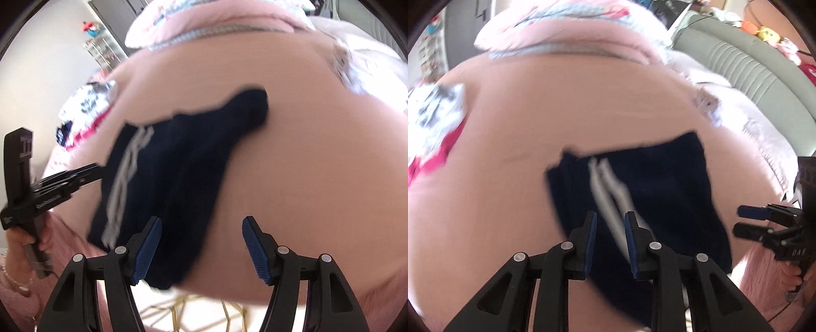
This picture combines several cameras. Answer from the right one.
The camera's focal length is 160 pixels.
Q: How far is point (541, 192) from me, looking through this camera? Answer in a sentence.
A: It's roughly 17.3 centimeters from the lens.
Q: How far is the pink bed at (561, 122) from me, looking through this camera? Answer in a sentence.
A: It's roughly 24.9 centimeters from the lens.
Q: How far is point (647, 75) from me, looking through this camera? Answer in a sentence.
A: It's roughly 48.5 centimeters from the lens.
Q: How far is point (571, 306) from me, looking through this camera? Answer in a sentence.
A: It's roughly 10.9 centimeters from the lens.
